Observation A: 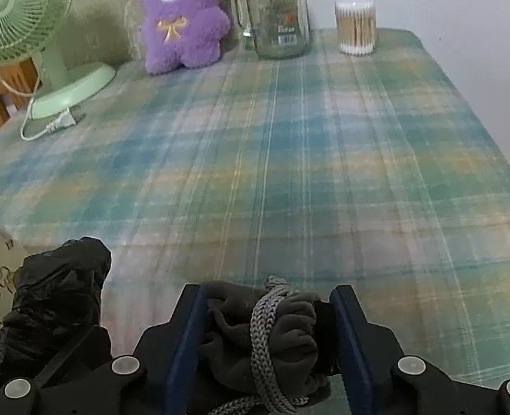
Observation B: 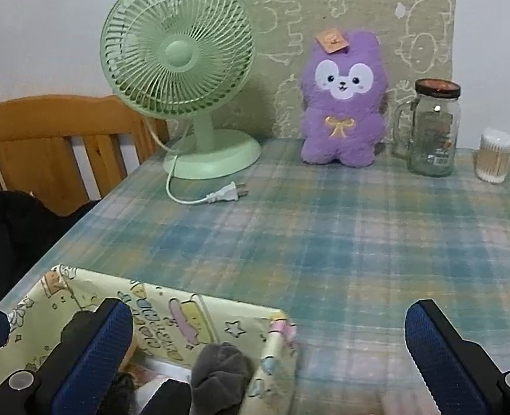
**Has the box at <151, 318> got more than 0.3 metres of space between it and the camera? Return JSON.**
{"estimate": false}

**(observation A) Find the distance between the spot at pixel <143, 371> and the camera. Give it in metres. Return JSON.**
{"estimate_m": 0.076}

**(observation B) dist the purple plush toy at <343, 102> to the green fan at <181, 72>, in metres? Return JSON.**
{"estimate_m": 0.245}

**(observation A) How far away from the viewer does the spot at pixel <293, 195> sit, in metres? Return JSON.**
{"estimate_m": 0.275}

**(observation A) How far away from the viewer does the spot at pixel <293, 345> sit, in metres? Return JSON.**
{"estimate_m": 0.103}

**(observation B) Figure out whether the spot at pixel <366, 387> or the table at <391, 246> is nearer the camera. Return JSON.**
{"estimate": "spot at pixel <366, 387>"}

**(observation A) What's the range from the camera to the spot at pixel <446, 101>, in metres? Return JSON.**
{"estimate_m": 0.342}

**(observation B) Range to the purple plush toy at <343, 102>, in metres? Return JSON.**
{"estimate_m": 0.536}

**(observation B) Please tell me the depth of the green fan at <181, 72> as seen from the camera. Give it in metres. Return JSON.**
{"estimate_m": 0.461}

